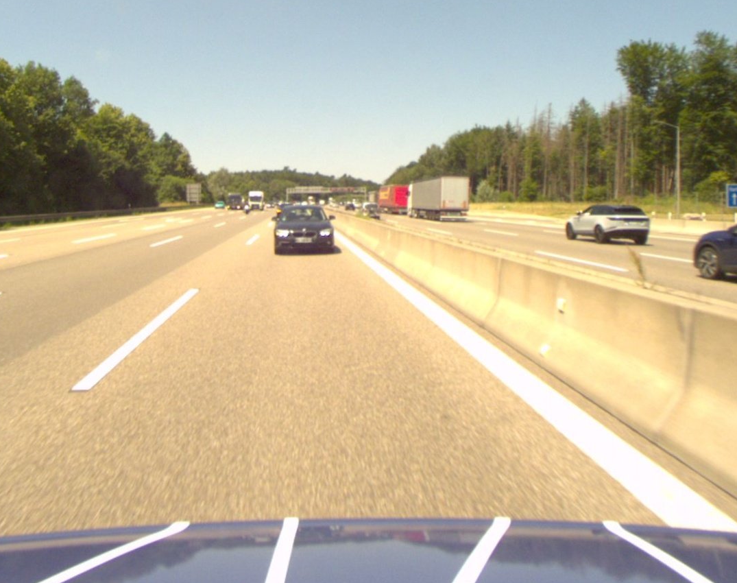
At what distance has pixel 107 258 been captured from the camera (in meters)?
18.2

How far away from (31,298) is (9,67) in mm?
49095

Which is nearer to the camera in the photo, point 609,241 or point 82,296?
point 82,296

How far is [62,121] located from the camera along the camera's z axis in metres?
57.4

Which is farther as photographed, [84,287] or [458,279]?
[84,287]

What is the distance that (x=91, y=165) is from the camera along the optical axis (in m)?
65.7

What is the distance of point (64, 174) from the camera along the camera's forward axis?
206 ft

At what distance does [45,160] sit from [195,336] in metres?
56.3

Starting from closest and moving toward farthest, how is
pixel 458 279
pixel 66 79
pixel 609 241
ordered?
pixel 458 279 → pixel 609 241 → pixel 66 79

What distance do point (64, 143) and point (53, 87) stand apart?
20.9 ft

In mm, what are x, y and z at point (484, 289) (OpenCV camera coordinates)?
(1336, -79, 7993)

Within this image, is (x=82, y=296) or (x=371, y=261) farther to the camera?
(x=371, y=261)

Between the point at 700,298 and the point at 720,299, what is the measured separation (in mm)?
345

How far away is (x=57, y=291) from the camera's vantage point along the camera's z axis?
1158 centimetres

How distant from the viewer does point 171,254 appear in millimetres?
19477

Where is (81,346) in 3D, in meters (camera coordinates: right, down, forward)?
(-3.48, 0.64, 7.24)

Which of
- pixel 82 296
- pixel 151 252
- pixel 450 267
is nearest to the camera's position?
pixel 450 267

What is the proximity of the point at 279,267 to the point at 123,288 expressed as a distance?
4387mm

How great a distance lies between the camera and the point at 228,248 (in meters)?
21.6

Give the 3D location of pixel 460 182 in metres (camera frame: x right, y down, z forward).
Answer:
(7.18, -9.35, 52.77)

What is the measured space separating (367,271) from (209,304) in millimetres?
5023

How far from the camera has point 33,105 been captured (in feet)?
164

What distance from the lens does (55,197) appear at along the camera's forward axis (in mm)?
57026
